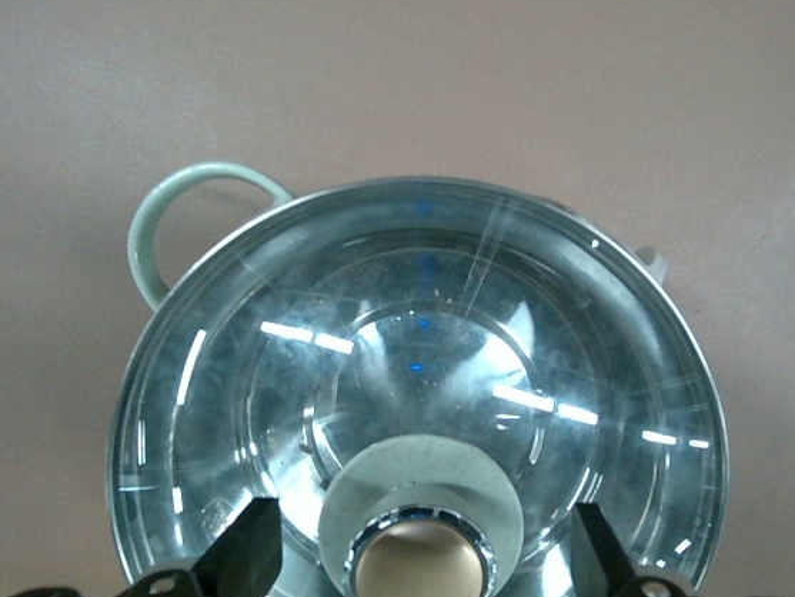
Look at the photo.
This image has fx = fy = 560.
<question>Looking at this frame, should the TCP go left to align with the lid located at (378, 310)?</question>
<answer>Yes.</answer>
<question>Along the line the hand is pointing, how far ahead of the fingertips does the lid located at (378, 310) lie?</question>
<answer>127mm from the fingertips.</answer>
